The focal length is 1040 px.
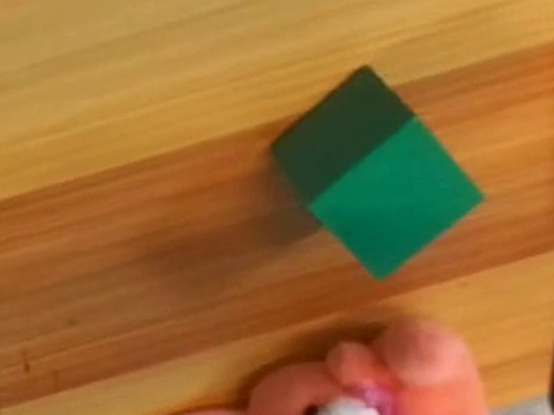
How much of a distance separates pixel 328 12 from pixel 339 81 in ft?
0.056

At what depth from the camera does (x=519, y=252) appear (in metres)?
0.280

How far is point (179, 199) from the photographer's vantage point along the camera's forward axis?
0.246m

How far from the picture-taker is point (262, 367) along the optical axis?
278 millimetres

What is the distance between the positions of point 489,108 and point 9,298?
0.404ft

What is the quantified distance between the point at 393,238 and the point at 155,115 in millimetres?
59

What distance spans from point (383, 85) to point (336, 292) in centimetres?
6.2

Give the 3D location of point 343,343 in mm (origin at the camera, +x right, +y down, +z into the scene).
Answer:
(16, 35, 270)

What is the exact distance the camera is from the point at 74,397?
0.267 metres

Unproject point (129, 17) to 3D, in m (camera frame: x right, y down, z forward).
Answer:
(-0.032, -0.041, 0.221)

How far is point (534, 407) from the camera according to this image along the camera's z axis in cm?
30.6

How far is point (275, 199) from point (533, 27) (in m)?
0.070

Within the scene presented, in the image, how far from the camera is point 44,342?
256 mm

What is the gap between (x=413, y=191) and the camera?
22.9cm

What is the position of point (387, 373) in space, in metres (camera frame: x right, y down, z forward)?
(0.027, 0.042, 0.270)

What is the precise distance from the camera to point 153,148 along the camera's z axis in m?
0.238

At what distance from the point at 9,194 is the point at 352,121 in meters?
0.079

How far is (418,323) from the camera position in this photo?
0.277m
